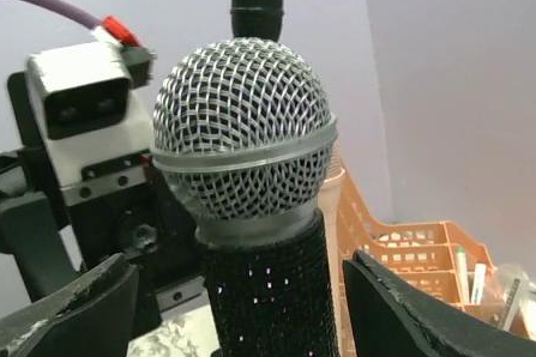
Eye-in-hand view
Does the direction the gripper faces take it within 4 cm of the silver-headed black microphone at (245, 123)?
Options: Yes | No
No

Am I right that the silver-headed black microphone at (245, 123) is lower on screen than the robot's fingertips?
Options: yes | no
no

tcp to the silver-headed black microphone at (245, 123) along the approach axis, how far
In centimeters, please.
0.6 cm

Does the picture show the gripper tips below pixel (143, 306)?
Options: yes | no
no

